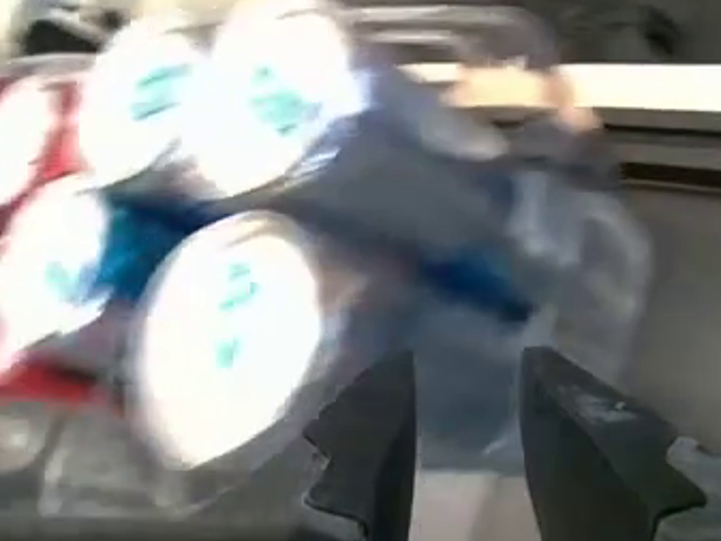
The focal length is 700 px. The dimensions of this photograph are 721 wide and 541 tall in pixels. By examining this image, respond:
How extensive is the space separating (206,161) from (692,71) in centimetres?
18.2

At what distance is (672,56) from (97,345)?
0.477 m

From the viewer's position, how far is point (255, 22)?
16.6 cm

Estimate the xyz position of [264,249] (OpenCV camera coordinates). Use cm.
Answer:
(-2.0, -0.4, 14.6)

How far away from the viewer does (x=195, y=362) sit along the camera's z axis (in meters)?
0.149

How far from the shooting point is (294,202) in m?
0.155

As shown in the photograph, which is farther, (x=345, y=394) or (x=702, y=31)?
(x=702, y=31)

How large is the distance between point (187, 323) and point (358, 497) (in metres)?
0.099

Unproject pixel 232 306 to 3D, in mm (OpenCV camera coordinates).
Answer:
(-27, 8, 147)

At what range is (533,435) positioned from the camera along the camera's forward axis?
9.5 cm

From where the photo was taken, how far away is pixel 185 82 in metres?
0.185

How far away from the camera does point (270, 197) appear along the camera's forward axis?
15.3 cm

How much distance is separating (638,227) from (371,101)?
0.129 m

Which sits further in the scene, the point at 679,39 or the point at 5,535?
the point at 679,39

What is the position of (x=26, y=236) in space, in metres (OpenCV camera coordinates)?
(-0.102, -0.011, 0.217)

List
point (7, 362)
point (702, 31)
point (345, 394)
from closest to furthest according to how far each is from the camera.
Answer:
1. point (345, 394)
2. point (7, 362)
3. point (702, 31)

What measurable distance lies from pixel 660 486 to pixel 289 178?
0.345 ft

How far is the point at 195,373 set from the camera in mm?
148

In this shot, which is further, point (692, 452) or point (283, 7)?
point (283, 7)

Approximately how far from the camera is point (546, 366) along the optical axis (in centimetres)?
9.6

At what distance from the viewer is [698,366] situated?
21.4cm

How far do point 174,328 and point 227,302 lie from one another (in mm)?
16

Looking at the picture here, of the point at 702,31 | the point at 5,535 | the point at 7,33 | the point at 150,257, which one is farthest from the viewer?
the point at 7,33
